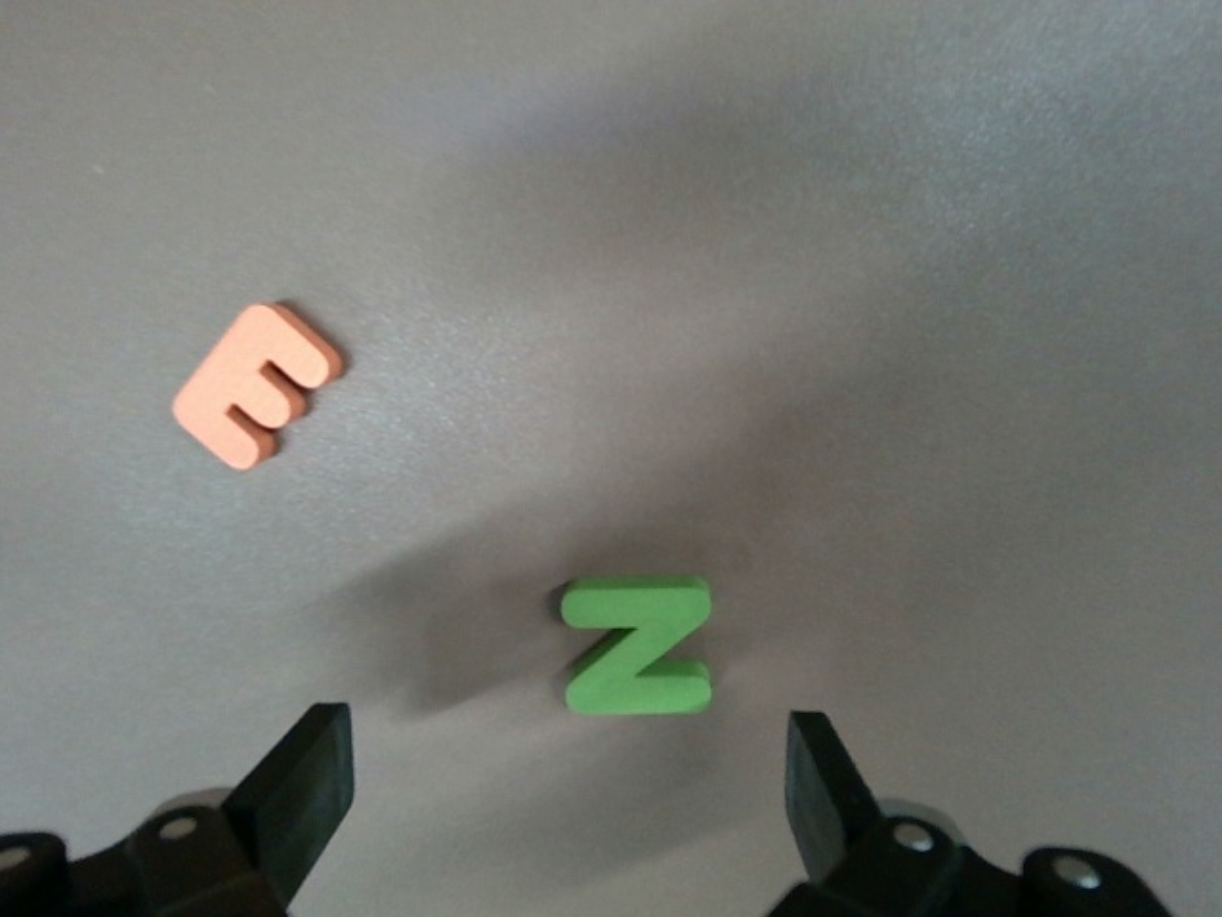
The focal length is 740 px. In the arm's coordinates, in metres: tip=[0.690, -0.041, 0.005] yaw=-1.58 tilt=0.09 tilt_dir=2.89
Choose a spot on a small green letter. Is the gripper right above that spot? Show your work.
Small green letter: pixel (625, 677)
Going straight down, the gripper lands at: (573, 728)
Gap right in the picture: about 0.013 m
Gap up in the picture: about 0.016 m
Picture right, in the arm's axes = (cos(yaw), sin(yaw)) = (cos(-1.58), sin(-1.58)) = (-0.009, -1.000)
Picture up, in the arm's axes = (-sin(yaw), cos(yaw)) = (1.000, -0.009)
Move = gap right * picture right + gap up * picture up = 0.013 * (-0.009, -1.000) + 0.016 * (1.000, -0.009) = (0.016, -0.013) m
New position = tip + move = (0.690, -0.041) + (0.016, -0.013) = (0.706, -0.054) m
Length of the move = sqrt(0.016^2 + (-0.013)^2) = 0.021 m
Lined up (within 0.02 m)? 0.021 >= 0.02, so no
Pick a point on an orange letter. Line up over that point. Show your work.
Orange letter: pixel (239, 396)
Going straight down, the gripper lands at: (573, 728)
Gap right in the picture: about -0.065 m
Gap up in the picture: about 0.078 m
Picture right, in the arm's axes = (cos(yaw), sin(yaw)) = (cos(-1.58), sin(-1.58)) = (-0.009, -1.000)
Picture up, in the arm's axes = (-sin(yaw), cos(yaw)) = (1.000, -0.009)
Move = gap right * picture right + gap up * picture up = -0.065 * (-0.009, -1.000) + 0.078 * (1.000, -0.009) = (0.079, 0.064) m
New position = tip + move = (0.690, -0.041) + (0.079, 0.064) = (0.769, 0.023) m
Length of the move = sqrt(0.079^2 + 0.064^2) = 0.102 m
Lined up already (within 0.02 m)? 0.102 >= 0.02, so no
